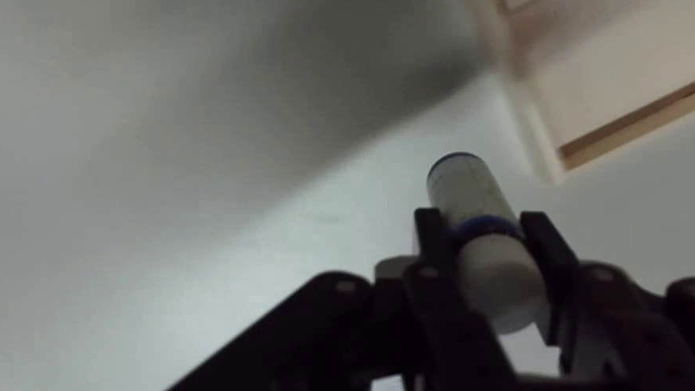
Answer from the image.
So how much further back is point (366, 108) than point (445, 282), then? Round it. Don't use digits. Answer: Seven inches.
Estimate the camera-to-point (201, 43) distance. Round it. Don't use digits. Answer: Eleven inches.
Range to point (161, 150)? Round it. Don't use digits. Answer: Twelve inches.
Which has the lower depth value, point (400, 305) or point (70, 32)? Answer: Point (400, 305).
